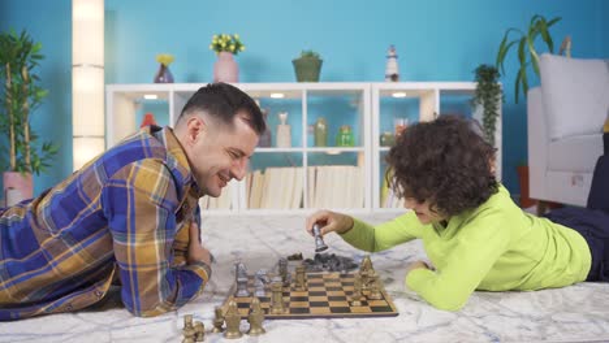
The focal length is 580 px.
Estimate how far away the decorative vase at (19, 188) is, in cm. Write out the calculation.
Endpoints: (10, 171), (10, 206)
Physical size ~ 22.0 cm
Size in the image = 206 - 171 = 35 px
Depth = focal length * physical size / size in the image = 580 * 22.0 / 35 = 364.6 cm
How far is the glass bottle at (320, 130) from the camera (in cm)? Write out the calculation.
Endpoints: (320, 117), (320, 146)
Physical size ~ 19.9 cm
Size in the image = 146 - 117 = 29 px
Depth = focal length * physical size / size in the image = 580 * 19.9 / 29 = 398.0 cm
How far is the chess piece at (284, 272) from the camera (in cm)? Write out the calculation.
Endpoints: (281, 257), (285, 286)
Physical size ~ 7.9 cm
Size in the image = sqrt((285 - 281)**2 + (286 - 257)**2) = 29 px
Depth = focal length * physical size / size in the image = 580 * 7.9 / 29 = 158.0 cm
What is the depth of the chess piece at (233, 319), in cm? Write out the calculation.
Endpoints: (232, 299), (232, 338)
Physical size ~ 7.7 cm
Size in the image = 338 - 299 = 39 px
Depth = focal length * physical size / size in the image = 580 * 7.7 / 39 = 114.5 cm
